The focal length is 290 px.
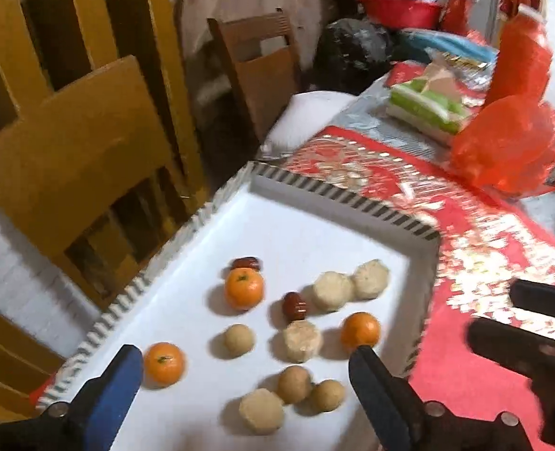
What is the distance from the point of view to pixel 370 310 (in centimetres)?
24.2

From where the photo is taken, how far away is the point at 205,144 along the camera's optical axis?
0.87m

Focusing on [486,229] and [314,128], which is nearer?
[486,229]

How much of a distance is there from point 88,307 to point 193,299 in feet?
1.95

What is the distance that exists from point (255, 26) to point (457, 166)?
0.66 m

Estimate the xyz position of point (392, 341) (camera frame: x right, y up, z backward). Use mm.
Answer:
(100, -94, -220)

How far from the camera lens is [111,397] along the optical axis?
0.239 feet

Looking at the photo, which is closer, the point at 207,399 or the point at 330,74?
the point at 207,399

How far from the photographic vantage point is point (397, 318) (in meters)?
0.23

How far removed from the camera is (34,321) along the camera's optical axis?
1.575 feet

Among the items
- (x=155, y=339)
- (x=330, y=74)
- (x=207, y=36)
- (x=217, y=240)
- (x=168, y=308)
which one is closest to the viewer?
(x=155, y=339)

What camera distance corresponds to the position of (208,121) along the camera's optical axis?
0.84m

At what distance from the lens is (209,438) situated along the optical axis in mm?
165

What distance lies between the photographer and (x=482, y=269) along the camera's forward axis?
27.7 centimetres

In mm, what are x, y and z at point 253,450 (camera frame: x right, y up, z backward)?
(-13, -156, -160)

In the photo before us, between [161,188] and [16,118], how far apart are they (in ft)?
1.49

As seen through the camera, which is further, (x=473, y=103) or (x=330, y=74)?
(x=330, y=74)

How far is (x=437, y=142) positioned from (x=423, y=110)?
0.216 ft

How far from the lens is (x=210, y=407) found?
0.595 ft

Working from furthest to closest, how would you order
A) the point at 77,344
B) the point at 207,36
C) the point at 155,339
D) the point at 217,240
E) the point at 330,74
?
1. the point at 330,74
2. the point at 207,36
3. the point at 77,344
4. the point at 217,240
5. the point at 155,339

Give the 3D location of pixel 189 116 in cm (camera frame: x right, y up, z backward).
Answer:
(-23.9, 31.7, -76.8)

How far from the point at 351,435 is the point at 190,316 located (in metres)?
0.17

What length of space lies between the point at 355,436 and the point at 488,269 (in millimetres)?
246
